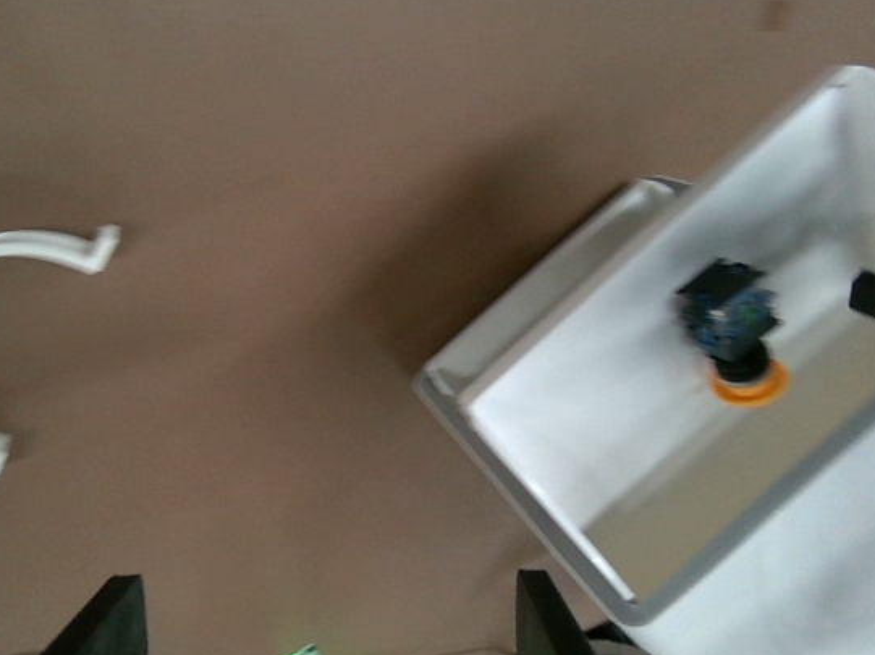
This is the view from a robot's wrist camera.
Q1. Does the end effector have to travel left to line up with the button at (x=733, y=329)? Format: JSON
A1. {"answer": false}

Q2. How far forward is the button at (x=733, y=329), measured from the fingertips along where the gripper points in mm? Format: JSON
A2. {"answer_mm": 185}

Q3. How far is the button at (x=733, y=329) from the tool's pointing line, up or down, in the wrist camera image in mm? Format: JSON Positive means up.
A3. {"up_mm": 56}

